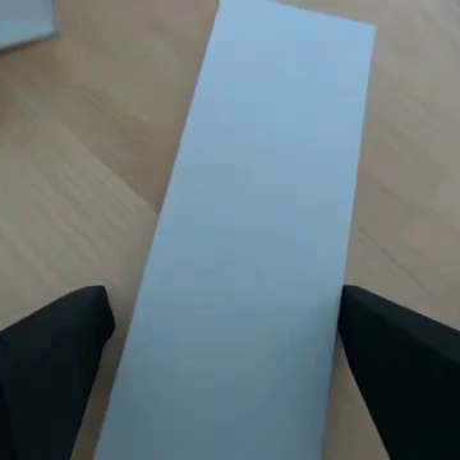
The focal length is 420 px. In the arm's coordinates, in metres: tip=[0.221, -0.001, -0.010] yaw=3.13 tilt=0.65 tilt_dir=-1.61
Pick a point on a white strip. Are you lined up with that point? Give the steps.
White strip: pixel (220, 394)
Where the gripper would land if lowered vertically: (216, 301)
Error right in the picture: about 0.000 m
Error up in the picture: about -0.022 m
Picture right, in the arm's axes = (cos(yaw), sin(yaw)) = (cos(3.13), sin(3.13)) = (-1.000, 0.012)
Picture up, in the arm's axes = (-sin(yaw), cos(yaw)) = (-0.012, -1.000)
Move = error right * picture right + error up * picture up = 0.000 * (-1.000, 0.012) + (-0.022) * (-0.012, -1.000) = (0.000, 0.022) m
New position = tip + move = (0.221, -0.001) + (0.000, 0.022) = (0.221, 0.021) m
Length of the move = sqrt(0.000^2 + 0.022^2) = 0.022 m
Lined up (within 0.02 m)? 0.022 >= 0.02, so no
